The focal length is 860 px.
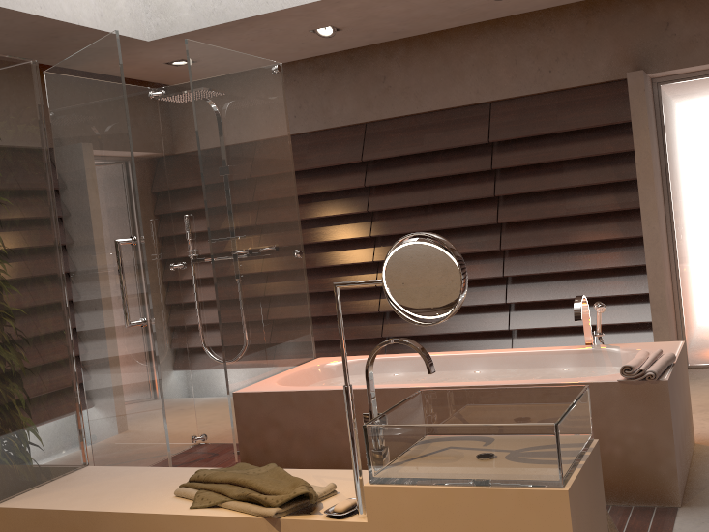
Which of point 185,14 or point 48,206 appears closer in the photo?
point 48,206

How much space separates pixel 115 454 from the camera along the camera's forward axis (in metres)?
4.31

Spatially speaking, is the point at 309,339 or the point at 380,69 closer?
the point at 309,339

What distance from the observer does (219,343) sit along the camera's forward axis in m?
5.23

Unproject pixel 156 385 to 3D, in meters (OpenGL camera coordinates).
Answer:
(-0.89, -0.54, -3.88)

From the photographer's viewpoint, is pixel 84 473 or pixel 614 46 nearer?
pixel 84 473

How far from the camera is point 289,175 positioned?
15.9 feet

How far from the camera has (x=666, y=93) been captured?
5.77 meters

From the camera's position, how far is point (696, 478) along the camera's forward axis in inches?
142

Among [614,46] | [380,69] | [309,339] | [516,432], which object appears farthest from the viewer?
[380,69]

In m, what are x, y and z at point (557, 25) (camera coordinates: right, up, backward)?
(1.38, 1.63, -5.76)

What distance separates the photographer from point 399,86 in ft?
20.6

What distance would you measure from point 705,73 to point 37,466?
491 centimetres

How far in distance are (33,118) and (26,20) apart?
2.39 m

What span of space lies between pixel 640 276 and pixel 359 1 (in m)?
2.57

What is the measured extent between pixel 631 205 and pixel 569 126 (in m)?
0.67

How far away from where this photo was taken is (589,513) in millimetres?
1762

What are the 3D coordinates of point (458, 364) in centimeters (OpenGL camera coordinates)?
(55, -51, -449)

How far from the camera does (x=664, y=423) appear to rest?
331 centimetres

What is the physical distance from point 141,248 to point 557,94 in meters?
3.30

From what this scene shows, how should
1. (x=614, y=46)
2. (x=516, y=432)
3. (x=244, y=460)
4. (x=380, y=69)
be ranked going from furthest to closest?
(x=380, y=69), (x=614, y=46), (x=244, y=460), (x=516, y=432)

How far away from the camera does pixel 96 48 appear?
3947 mm

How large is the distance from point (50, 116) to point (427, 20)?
244cm
